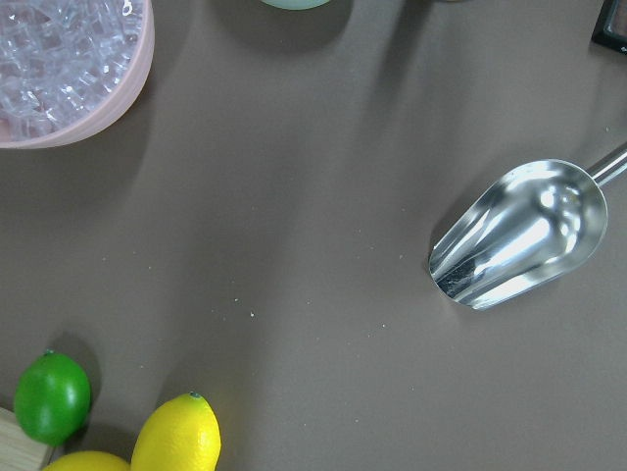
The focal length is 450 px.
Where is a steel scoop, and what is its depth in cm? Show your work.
Position in the image: (536, 225)
Opposite edges: (430, 270), (601, 193)
Span in pixels = sqrt((601 - 430)**2 + (270 - 193)**2) = 188 px
True span ~ 15.0 cm
Distance from the camera = focal length * true span / span in pixels = 450 * 15.0 / 188 = 35.9 cm
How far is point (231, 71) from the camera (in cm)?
41.2
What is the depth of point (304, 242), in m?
0.406
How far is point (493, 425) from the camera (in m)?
0.402
